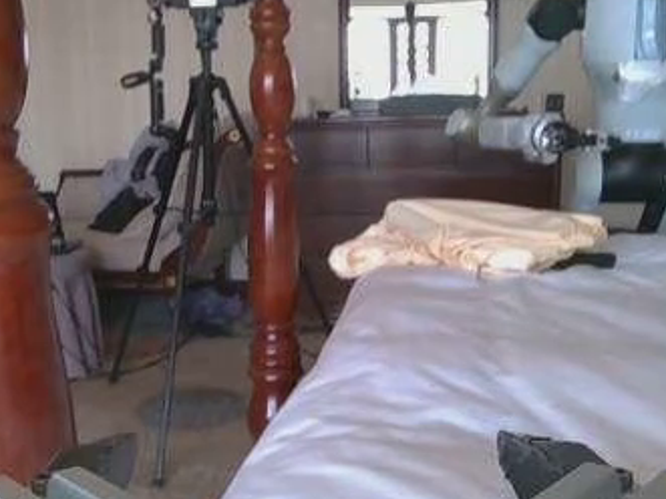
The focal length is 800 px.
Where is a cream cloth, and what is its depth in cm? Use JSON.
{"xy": [477, 236], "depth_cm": 143.0}
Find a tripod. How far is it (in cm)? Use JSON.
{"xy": [208, 89], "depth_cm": 221.5}
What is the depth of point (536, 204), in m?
3.21
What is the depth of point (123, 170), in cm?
375.0
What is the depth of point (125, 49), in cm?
385.7
